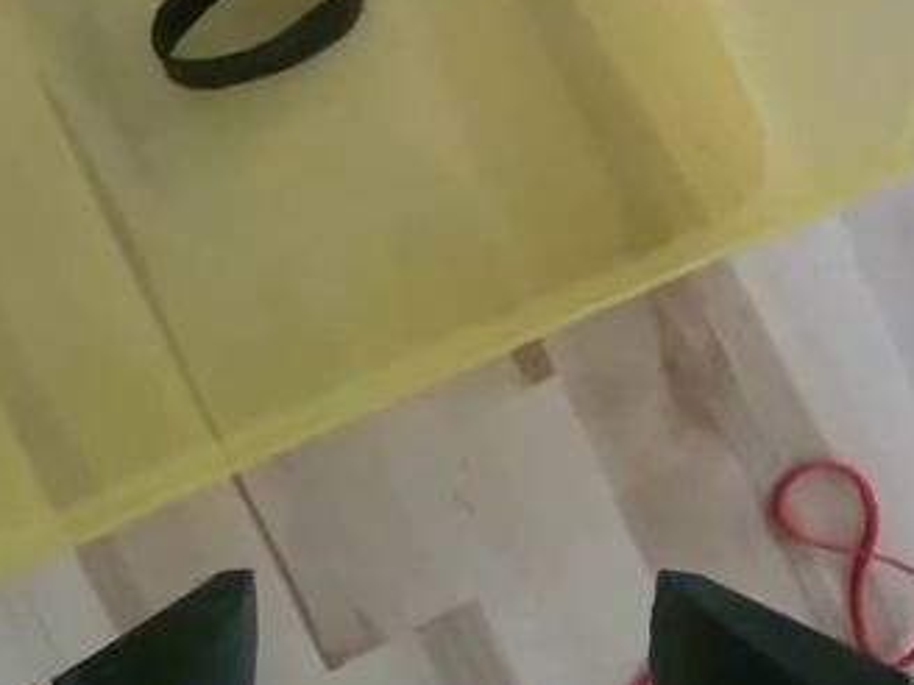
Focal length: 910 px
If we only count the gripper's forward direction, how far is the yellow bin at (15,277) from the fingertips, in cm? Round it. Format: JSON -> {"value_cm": 13}
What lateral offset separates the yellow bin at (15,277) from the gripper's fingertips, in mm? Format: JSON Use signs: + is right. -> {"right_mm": -103}
